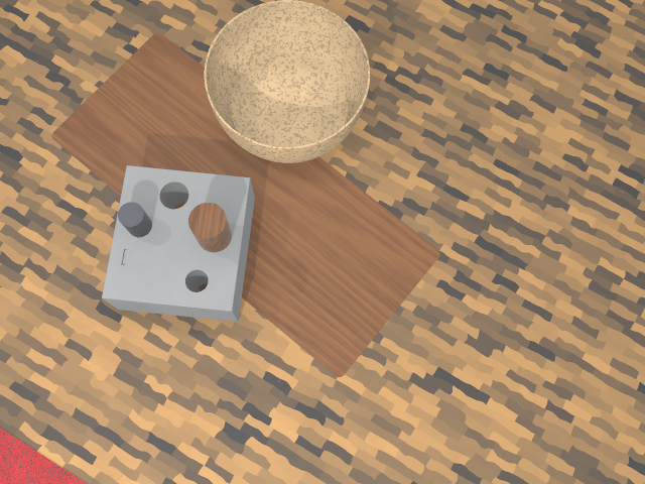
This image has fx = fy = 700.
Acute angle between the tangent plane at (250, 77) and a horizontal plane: 1 degree
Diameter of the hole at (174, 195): 3 cm
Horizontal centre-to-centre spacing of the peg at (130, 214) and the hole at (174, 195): 5 cm
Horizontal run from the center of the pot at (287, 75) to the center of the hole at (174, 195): 20 cm
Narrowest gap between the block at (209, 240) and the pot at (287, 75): 3 cm
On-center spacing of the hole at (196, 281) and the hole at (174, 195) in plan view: 11 cm
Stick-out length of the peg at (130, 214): 4 cm
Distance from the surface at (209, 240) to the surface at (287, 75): 29 cm
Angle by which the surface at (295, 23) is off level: 80 degrees
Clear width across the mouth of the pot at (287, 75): 19 cm
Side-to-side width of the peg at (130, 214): 3 cm
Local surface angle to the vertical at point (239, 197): 90 degrees
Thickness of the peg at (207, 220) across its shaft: 4 cm
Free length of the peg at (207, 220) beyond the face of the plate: 6 cm
